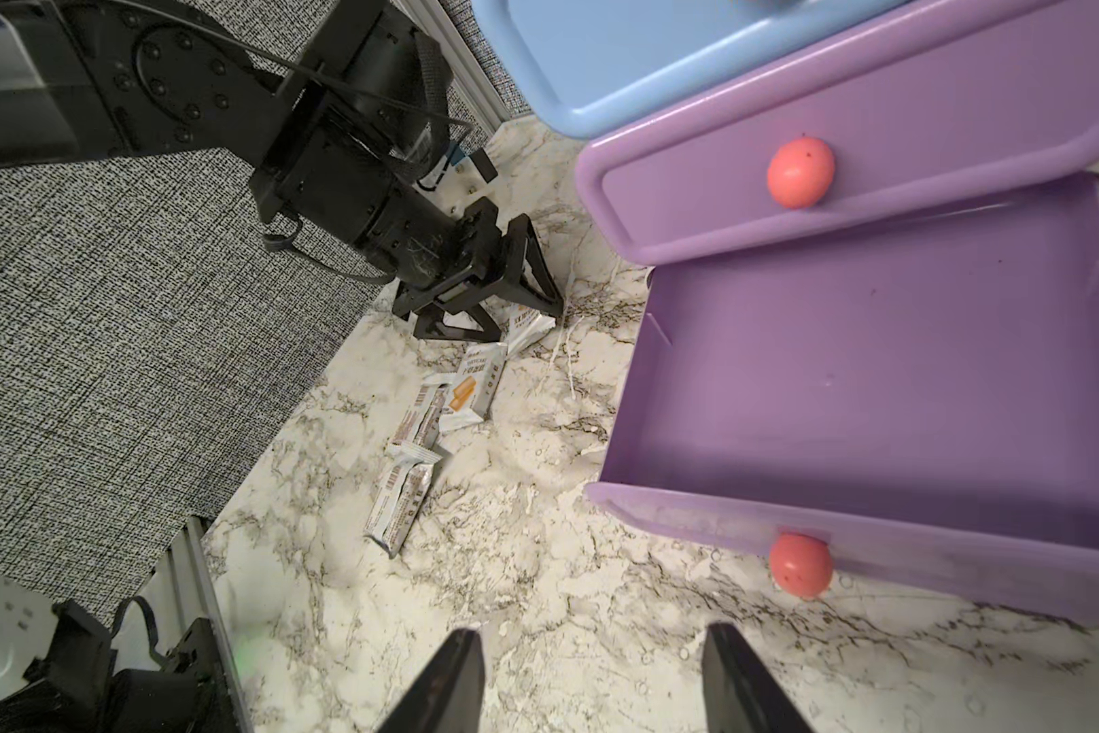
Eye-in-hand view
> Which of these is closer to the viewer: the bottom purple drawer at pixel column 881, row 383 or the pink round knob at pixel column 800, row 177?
The pink round knob.
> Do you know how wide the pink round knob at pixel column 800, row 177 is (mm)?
Roughly 23 mm.
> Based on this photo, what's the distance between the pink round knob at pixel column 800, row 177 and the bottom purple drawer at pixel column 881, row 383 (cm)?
Roughly 11.7 cm.
